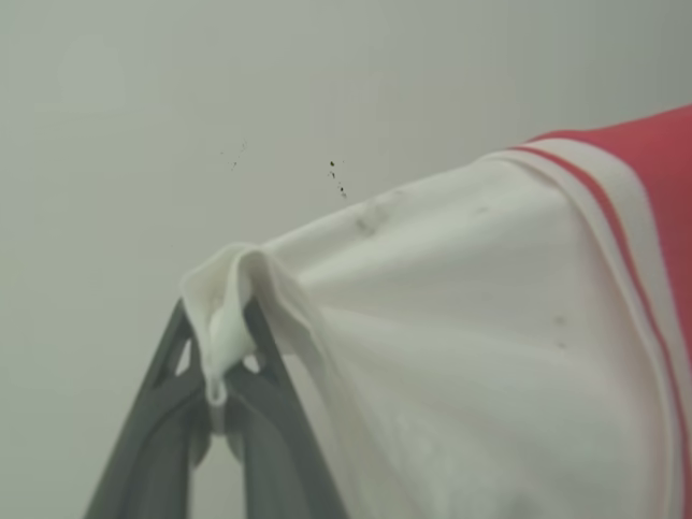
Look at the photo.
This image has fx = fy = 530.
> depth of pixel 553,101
21.5 in
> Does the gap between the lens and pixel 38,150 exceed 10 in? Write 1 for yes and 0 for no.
1
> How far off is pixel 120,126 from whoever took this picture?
17.0 in
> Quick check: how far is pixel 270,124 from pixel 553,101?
10.7 in
